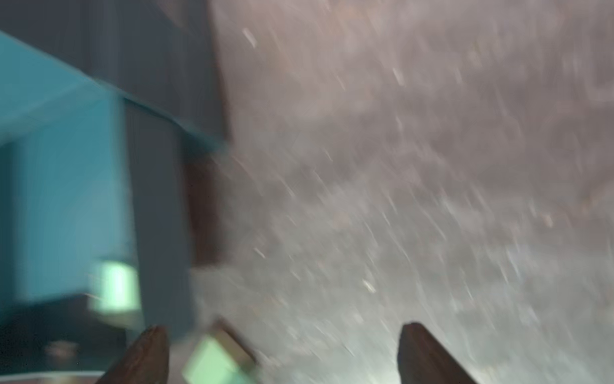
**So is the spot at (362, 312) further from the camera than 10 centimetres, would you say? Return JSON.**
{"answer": true}

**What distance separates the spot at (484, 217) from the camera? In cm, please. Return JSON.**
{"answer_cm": 25.6}

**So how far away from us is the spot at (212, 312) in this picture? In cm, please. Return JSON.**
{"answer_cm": 31.3}

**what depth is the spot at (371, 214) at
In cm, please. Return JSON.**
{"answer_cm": 28.0}

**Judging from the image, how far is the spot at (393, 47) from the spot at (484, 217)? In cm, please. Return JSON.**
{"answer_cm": 14.6}

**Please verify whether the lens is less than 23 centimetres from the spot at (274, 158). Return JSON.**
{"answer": false}

